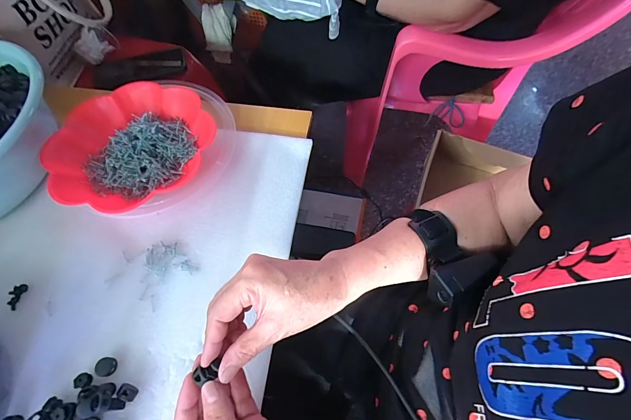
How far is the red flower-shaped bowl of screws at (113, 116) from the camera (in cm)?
42.5
